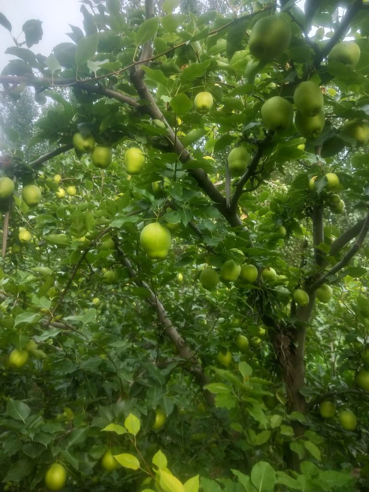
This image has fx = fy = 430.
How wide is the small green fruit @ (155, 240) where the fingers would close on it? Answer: About 6.8cm.
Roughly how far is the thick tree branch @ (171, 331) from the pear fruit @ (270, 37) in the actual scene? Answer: About 97.7cm.
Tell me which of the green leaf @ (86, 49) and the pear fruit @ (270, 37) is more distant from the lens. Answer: The green leaf.
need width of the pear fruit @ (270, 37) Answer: About 6.9cm.
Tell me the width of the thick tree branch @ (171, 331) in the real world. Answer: About 4.0cm.
